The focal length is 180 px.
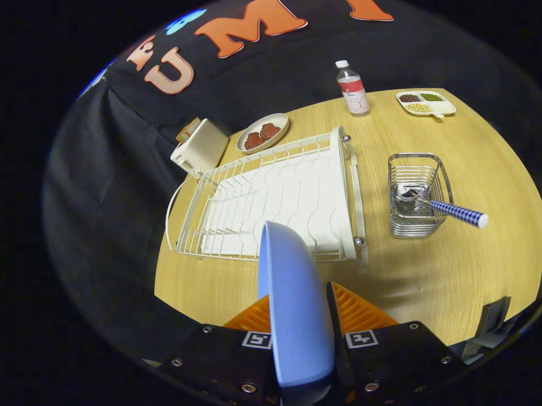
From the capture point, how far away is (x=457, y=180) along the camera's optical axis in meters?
0.187

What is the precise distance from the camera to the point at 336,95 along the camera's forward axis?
51.6 centimetres

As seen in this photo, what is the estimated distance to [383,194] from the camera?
261mm

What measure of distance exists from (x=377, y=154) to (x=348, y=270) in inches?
10.05

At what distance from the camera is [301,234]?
30.5 centimetres

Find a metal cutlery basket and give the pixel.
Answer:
[415,197]

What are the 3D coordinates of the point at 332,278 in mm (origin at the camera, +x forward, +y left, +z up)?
(239, -86, -127)

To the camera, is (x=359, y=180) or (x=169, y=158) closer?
(x=359, y=180)

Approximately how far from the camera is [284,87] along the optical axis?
1.791ft

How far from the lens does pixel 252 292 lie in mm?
300

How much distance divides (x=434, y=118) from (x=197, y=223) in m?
0.696

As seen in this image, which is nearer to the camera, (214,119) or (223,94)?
(223,94)

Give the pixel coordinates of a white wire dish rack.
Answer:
(275, 197)

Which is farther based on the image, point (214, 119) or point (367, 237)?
point (214, 119)

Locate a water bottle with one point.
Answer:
[353, 89]

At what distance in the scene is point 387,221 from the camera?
23.5cm

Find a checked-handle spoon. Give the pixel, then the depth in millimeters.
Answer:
(450,211), 100 millimeters

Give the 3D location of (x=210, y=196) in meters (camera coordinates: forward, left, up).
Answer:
(0.525, 0.178, 0.023)

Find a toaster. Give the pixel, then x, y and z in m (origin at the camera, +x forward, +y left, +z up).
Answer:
[200,145], at (0.557, 0.240, 0.214)

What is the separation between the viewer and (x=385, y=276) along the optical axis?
196mm

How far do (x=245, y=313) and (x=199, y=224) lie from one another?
43.6cm

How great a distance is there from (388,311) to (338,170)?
0.221 metres

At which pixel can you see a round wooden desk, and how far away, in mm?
[450,265], 143 mm
